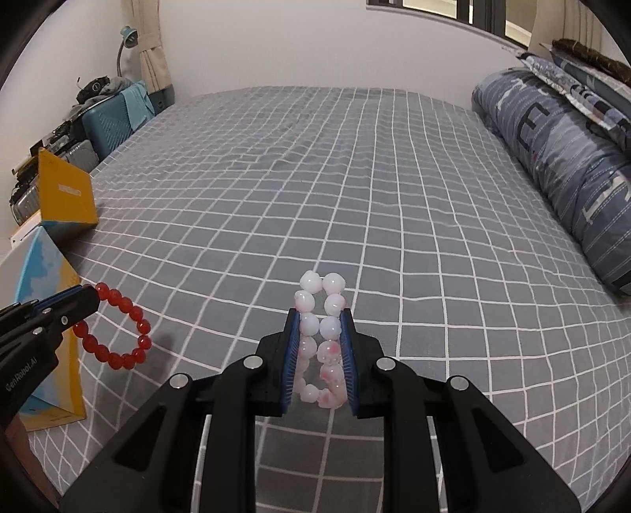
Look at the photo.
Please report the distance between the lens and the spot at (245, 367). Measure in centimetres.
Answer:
~7.0 cm
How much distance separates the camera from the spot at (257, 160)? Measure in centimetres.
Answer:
~48.5 cm
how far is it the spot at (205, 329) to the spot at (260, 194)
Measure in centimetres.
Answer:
~24.9 cm
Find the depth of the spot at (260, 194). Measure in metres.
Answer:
~0.390 m
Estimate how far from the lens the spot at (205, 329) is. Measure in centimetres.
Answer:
~21.7 cm
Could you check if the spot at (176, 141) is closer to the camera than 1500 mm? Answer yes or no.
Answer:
yes
